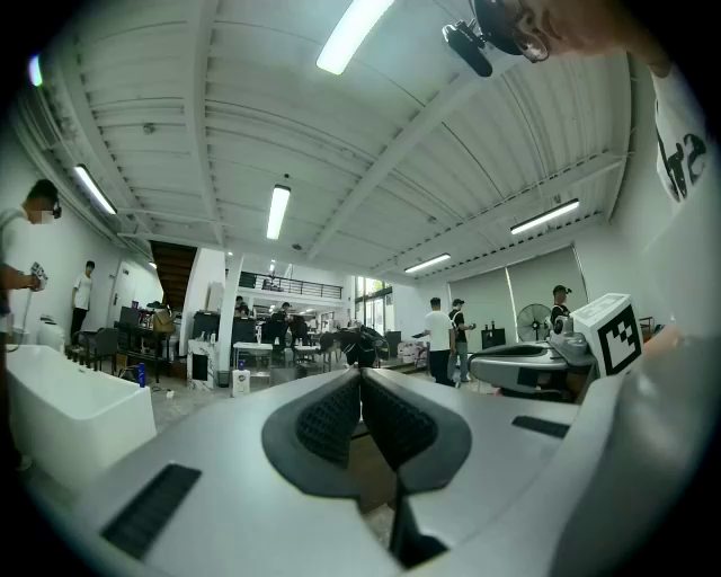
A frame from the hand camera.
Estimate depth: the spot at column 479, row 224. [m]

2.61 meters

Estimate depth: the spot at column 397, row 192. [m]

2.27 meters

Estimate depth: the spot at column 270, row 319. [m]

3.57 meters

Estimate depth: the spot at column 363, row 232. [m]

3.35 meters

Estimate depth: the spot at column 265, row 372. [m]

3.23 meters

